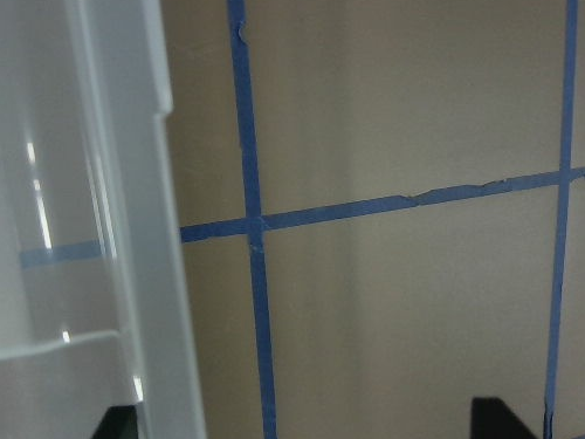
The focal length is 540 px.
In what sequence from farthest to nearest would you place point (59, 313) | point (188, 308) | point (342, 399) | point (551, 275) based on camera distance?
point (551, 275)
point (342, 399)
point (188, 308)
point (59, 313)

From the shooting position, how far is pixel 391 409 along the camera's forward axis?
0.410 m

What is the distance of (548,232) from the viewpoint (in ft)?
1.378

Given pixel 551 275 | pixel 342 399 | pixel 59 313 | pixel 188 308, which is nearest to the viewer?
pixel 59 313

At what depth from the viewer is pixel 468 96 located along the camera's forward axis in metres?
0.370

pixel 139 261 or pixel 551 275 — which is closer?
pixel 139 261

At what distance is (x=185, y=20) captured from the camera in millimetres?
298

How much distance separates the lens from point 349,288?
0.374 metres

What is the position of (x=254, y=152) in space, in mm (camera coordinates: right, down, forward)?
(-23, -40, 329)

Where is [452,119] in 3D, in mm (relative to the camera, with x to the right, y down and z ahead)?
(106, -66, 370)

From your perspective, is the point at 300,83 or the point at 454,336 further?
the point at 454,336

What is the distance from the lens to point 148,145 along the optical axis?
30.6 cm

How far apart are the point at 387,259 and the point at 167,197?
0.157 meters

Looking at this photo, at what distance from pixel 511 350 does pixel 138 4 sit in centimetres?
36.6

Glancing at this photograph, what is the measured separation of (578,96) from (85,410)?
1.301 feet

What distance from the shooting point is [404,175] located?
14.47 inches

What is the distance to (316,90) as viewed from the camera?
1.092ft

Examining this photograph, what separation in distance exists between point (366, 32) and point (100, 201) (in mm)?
189

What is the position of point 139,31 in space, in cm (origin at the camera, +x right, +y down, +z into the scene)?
(-8.3, -10.2, 29.1)

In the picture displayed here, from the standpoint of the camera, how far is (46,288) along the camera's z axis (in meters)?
0.305

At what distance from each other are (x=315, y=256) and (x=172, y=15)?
6.73 inches

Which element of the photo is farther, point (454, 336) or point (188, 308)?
point (454, 336)

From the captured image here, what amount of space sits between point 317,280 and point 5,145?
0.671ft
